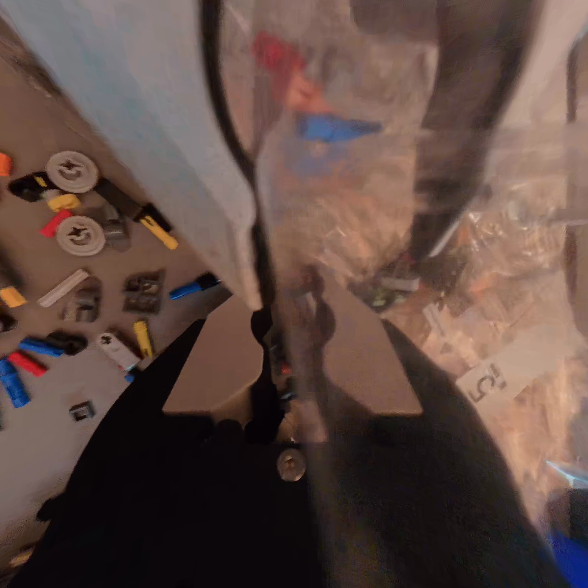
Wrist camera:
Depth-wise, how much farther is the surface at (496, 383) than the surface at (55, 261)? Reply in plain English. The depth offset of the surface at (496, 383) relative to the surface at (55, 261) is 43 mm.
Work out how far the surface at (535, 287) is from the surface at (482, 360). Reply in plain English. The surface at (535, 287) and the surface at (482, 360) are 60 mm apart.
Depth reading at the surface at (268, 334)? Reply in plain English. The image puts the surface at (268, 334) at a depth of 157 mm.
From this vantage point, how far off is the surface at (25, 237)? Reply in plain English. From the look of it, the surface at (25, 237) is 116 mm from the camera.
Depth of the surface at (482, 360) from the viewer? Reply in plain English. The range from the camera to the surface at (482, 360) is 158 mm.
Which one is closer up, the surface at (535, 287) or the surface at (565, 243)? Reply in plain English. Comparing how far the surface at (535, 287) and the surface at (565, 243) are from the camera, the nearer is the surface at (535, 287).
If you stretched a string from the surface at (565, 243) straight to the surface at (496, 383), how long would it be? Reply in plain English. Measured in 3D, the distance from the surface at (565, 243) to the surface at (496, 383) is 206 mm.
